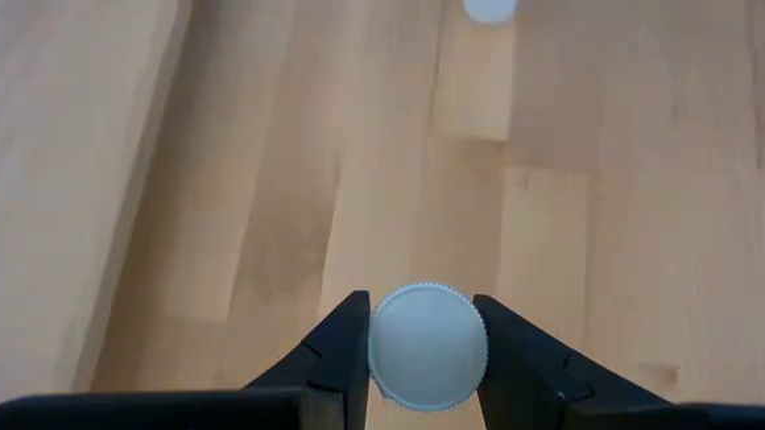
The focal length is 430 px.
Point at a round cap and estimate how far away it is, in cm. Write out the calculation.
Location: (428, 344)
Edge pixels: (428, 282), (428, 410)
Size in the image = 410 - 282 = 128 px
True size ≈ 2.6 cm
Depth = focal length × true size / size in the image = 430 × 2.6 / 128 = 8.7 cm
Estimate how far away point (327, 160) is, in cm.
24.8
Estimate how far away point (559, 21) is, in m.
0.266
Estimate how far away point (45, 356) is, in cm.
18.2
